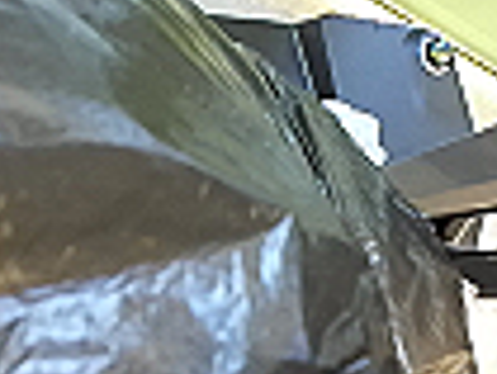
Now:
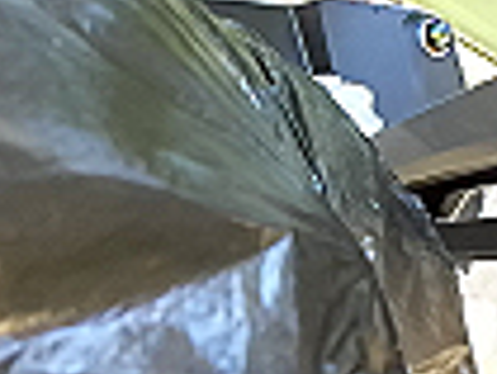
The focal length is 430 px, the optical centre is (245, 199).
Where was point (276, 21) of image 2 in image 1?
[281, 42]
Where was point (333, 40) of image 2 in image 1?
[336, 61]
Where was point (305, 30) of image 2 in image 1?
[309, 54]
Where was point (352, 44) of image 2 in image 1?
[356, 63]
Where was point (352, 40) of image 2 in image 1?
[356, 58]
